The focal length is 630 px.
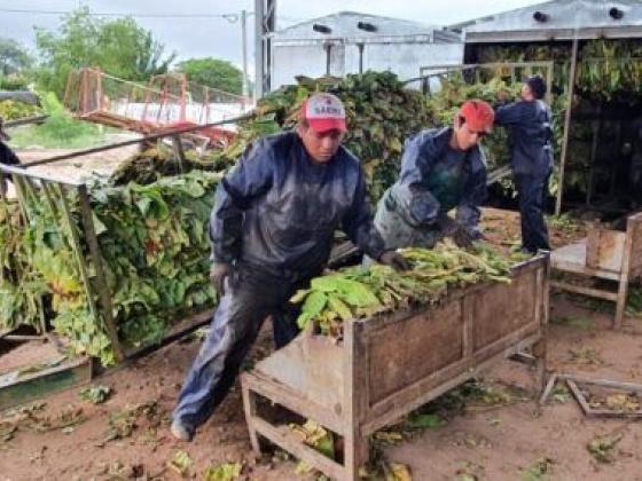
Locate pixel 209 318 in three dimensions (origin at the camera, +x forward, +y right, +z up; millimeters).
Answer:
(4430, -765, -541)

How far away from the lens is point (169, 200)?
437 centimetres

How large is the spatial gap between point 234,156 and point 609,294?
12.0 ft

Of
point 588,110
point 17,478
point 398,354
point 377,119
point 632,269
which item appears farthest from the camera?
point 588,110

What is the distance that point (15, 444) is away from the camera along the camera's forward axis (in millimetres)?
4073

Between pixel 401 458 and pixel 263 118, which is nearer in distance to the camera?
pixel 401 458

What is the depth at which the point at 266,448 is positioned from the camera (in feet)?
12.5

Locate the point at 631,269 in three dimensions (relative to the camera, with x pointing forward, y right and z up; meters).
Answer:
(5.44, 2.77, -0.26)

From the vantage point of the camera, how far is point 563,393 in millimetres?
4470

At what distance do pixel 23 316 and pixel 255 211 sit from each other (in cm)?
198

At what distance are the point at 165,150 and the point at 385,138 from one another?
2201 mm

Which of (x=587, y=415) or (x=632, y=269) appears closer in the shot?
(x=587, y=415)

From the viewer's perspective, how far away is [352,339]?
283 cm

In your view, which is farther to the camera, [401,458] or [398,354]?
[401,458]

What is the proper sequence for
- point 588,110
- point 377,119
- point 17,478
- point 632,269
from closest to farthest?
point 17,478 → point 632,269 → point 377,119 → point 588,110

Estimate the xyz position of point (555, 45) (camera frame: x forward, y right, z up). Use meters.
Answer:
(9.96, 3.80, 3.18)

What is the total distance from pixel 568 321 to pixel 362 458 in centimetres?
359

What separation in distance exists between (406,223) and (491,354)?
1.36 metres

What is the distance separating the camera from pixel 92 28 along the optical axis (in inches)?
1584

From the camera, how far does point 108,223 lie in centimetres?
405

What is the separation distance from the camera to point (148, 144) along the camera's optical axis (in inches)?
255

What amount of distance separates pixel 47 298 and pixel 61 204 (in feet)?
3.20

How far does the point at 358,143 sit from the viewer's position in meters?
6.29
